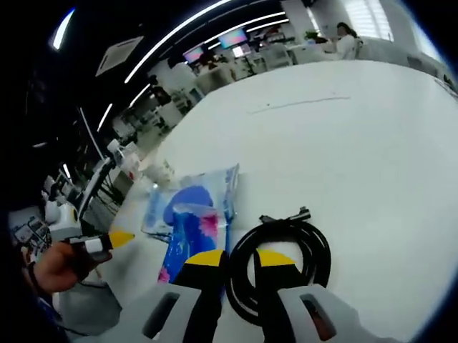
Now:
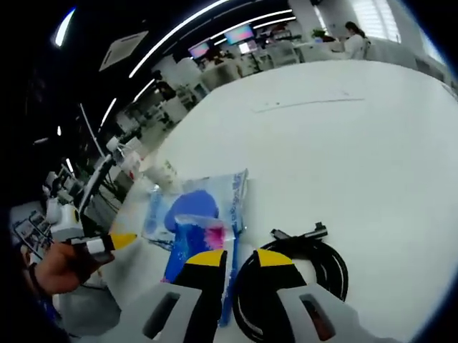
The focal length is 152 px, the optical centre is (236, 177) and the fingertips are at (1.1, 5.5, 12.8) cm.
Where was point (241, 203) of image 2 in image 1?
[233, 194]
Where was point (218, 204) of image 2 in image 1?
[213, 196]
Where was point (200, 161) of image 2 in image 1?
[196, 160]
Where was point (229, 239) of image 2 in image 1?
[222, 226]
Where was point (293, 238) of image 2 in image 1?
[278, 221]
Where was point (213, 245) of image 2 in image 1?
[208, 232]
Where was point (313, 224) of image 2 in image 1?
[299, 209]
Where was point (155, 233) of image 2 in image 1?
[154, 227]
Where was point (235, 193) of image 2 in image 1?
[228, 185]
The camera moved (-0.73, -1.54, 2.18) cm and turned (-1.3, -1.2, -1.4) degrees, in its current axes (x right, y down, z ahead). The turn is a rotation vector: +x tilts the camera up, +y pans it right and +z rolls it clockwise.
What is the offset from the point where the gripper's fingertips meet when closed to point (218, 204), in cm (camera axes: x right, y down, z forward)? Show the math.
Same point in image 1: (213, 196)
Lens distortion: small
With the camera's turn undone = (213, 196) rotated by (1.3, 1.2, 1.4) degrees = (216, 192)
Disparity in y = 192 - 204 = -12 px
Pixels from centre = 192 - 177 = 15 px
Depth = (focal length * move down - pixels from centre * move ahead) / disparity = (152 * (-1.54) - 15 * 2.18) / (-12) = (-234.08 - 32.7) / (-12) = -266.78 / (-12) = 22.2 cm
Right of the camera = (x - centre x) * depth / focal length = (218 - 236) * 22.2 / 152 = -2.6 cm
Down from the camera = (y - centre y) * depth / focal length = (204 - 177) * 22.2 / 152 = 3.9 cm
Offset = (right, down, depth) - fingertips = (-2.6, 3.9, 22.2) - (1.1, 5.5, 12.8) = (-3.7, -1.6, 9.4) cm
Between the fingers? no
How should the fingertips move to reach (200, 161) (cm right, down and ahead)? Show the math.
Same point in image 1: (196, 160)
Lens distortion: small
With the camera's turn undone = (196, 160) rotated by (1.3, 1.2, 1.4) degrees = (200, 156)
Disparity in y = 156 - 161 = -5 px, too small to triangulate
Depth by eye: about 34.1 cm
Right of the camera: about -8.2 cm
Down from the camera: about -3.7 cm
Offset = (right, down, depth) - fingertips = (-8.2, -3.7, 34.1) - (1.1, 5.5, 12.8) = (-9.3, -9.2, 21.3) cm
Between the fingers? no
